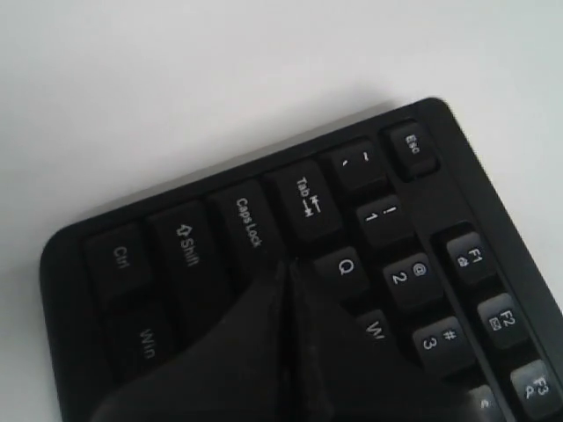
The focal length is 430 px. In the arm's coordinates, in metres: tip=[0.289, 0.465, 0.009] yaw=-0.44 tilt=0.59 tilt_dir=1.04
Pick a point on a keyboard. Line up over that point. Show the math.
Keyboard: pixel (385, 201)
Where the gripper would land: (280, 311)
Offset right in the image: about 0.030 m
Offset up in the image: about 0.034 m
Image right, in the arm's axes = (cos(yaw), sin(yaw)) = (cos(-0.44), sin(-0.44)) = (0.905, -0.426)
Image up, in the arm's axes = (-sin(yaw), cos(yaw)) = (0.426, 0.905)
Move = offset right * image right + offset up * image up = 0.030 * (0.905, -0.426) + 0.034 * (0.426, 0.905) = (0.042, 0.018) m
Goal = tip + move = (0.289, 0.465) + (0.042, 0.018) = (0.331, 0.483) m
Distance to move = sqrt(0.042^2 + 0.018^2) = 0.046 m
Lined up before the move (within 0.02 m)? 0.046 >= 0.02, so no
